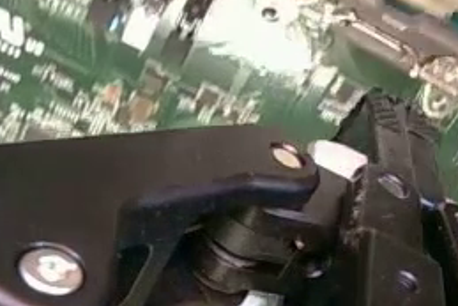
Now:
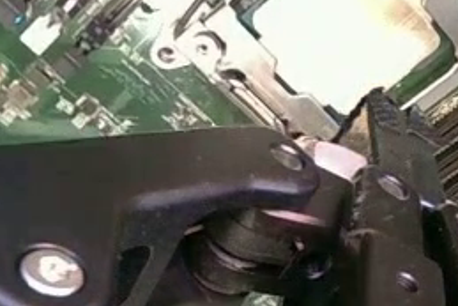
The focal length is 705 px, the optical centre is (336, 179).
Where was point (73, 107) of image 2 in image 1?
[194, 102]
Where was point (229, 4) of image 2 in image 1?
out of view
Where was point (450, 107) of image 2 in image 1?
out of view
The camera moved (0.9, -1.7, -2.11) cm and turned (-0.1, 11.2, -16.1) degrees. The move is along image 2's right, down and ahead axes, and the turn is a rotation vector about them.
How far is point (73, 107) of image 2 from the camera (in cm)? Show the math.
Match in image 1: (194, 102)
Lens distortion: small
Corrected for the turn = (194, 102) rotated by (0.1, -11.2, 16.1) degrees = (74, 38)
Shift in y = 38 - 107 = -69 px
Pixels from centre = 38 - 179 = -141 px
Depth = (focal length * move down - pixels from centre * move ahead) / shift = (705 * (-1.7) - (-141) * (-2.11)) / (-69) = (-1198.5 - 297.51) / (-69) = -1496.01 / (-69) = 21.7 cm
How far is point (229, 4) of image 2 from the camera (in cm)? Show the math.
Match in image 1: out of view, so can't triangulate
Depth ~ 19.7 cm
